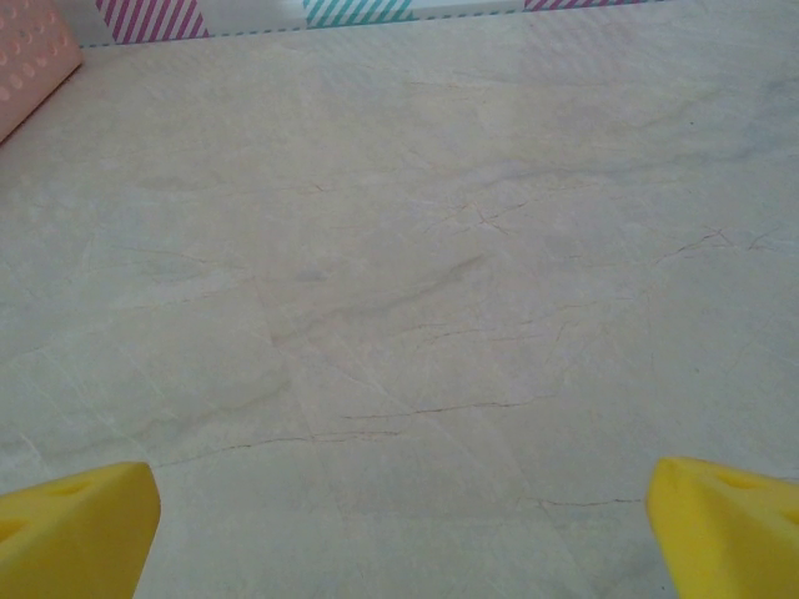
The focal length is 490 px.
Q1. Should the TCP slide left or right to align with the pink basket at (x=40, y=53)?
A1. Left for the pink basket at (x=40, y=53).

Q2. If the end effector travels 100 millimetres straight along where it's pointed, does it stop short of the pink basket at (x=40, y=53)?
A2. Yes

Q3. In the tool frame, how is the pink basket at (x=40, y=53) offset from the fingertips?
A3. You'd move 248 millimetres left, 78 millimetres up and 310 millimetres forward.

